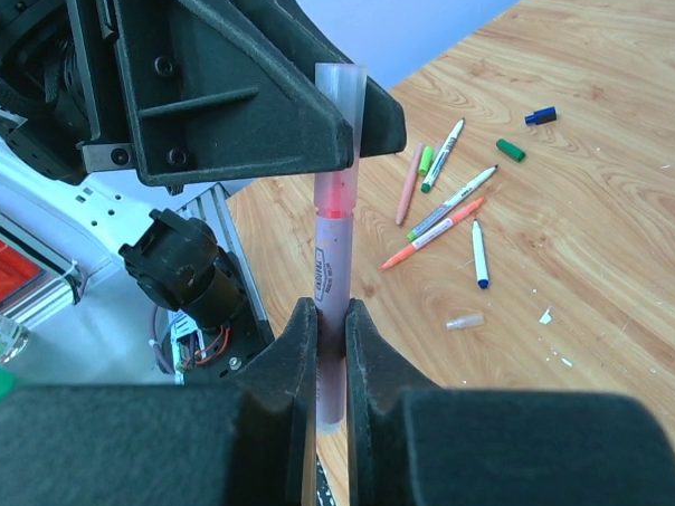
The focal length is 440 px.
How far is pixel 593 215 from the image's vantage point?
1.314 ft

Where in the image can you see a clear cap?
[464, 322]

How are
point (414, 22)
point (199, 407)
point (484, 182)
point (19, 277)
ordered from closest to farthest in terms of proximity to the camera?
point (199, 407), point (484, 182), point (414, 22), point (19, 277)

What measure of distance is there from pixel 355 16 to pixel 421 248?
17.26 inches

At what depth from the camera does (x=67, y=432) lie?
32 millimetres

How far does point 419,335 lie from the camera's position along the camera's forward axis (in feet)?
1.319

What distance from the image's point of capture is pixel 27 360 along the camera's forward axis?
26.59 inches

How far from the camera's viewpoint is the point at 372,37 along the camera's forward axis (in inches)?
28.22

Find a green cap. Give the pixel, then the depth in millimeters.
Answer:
[511,150], 490 millimeters

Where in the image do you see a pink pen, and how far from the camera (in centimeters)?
(331, 255), 12.5 centimeters

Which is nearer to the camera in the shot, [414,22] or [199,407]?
[199,407]

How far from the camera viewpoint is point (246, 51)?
0.117 m

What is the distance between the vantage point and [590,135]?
18.21 inches

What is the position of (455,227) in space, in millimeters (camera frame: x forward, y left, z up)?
(466, -126, 28)

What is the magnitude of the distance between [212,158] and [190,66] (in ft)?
0.098

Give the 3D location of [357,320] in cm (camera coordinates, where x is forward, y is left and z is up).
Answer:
(12.1, -0.5, -1.9)

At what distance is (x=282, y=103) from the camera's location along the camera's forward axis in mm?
114

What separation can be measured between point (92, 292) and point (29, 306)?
0.166 meters

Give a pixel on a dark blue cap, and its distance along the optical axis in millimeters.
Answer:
[541,116], 501 millimeters

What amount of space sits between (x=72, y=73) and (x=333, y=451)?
0.326 m

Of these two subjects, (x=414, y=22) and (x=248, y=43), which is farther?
(x=414, y=22)
